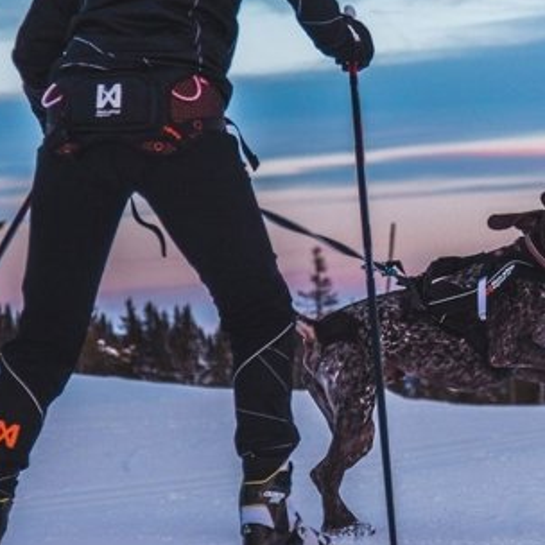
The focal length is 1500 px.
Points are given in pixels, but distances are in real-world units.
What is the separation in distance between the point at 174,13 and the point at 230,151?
44cm

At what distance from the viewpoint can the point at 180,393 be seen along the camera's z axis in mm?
17358

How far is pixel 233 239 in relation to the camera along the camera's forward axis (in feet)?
14.5

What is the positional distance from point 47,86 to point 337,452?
2228 mm

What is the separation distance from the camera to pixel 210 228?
4400 mm

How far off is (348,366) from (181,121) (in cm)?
220

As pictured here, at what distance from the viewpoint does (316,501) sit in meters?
7.24

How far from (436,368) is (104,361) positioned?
51.8m

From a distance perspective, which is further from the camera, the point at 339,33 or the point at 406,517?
the point at 406,517

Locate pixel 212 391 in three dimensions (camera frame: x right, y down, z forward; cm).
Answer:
(-68, 134, 1709)

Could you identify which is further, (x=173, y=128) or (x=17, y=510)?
(x=17, y=510)

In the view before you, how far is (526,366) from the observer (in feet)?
21.3

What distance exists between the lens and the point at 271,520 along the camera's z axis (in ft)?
14.8

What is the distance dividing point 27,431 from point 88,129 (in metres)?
0.89

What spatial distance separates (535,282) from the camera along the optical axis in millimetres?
6459

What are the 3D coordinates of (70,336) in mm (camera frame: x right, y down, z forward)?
(-601, 190, 4482)

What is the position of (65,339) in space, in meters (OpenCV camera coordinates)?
(-0.62, 0.20, 4.47)

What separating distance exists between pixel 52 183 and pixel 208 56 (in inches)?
23.8

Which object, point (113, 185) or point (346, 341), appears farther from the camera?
point (346, 341)

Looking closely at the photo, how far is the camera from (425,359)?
6.56 m

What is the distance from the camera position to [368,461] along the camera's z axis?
9511mm
